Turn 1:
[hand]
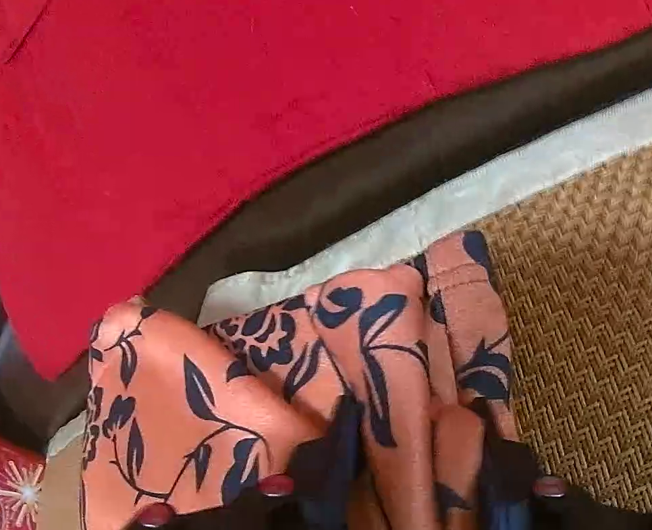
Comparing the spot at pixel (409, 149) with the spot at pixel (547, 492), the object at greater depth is the spot at pixel (409, 149).
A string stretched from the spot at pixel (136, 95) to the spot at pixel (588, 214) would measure 30.8 cm.
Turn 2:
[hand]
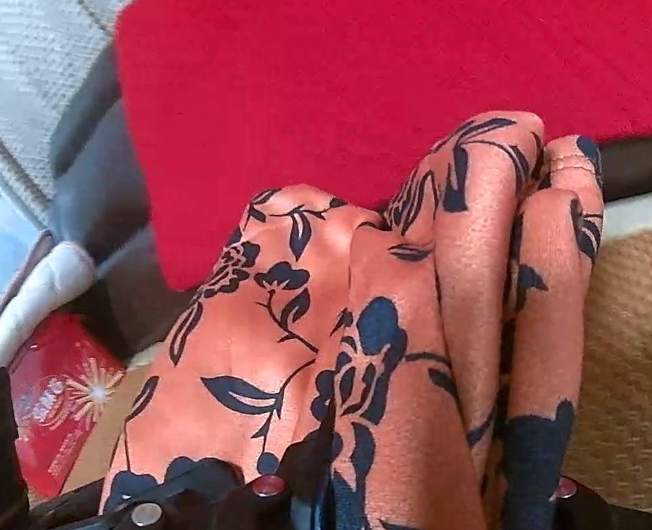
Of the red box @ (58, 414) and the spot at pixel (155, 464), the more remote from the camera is the red box @ (58, 414).
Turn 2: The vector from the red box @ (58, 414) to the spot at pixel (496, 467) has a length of 70.4 cm.
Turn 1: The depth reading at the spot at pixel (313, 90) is 24.8 cm.
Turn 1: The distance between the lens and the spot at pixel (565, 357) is 14.6 cm.
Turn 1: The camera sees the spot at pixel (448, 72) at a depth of 22.3 cm.
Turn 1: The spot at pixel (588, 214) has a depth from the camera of 16.9 cm.
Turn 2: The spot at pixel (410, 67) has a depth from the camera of 33.6 cm.
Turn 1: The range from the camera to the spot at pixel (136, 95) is 27.3 cm.
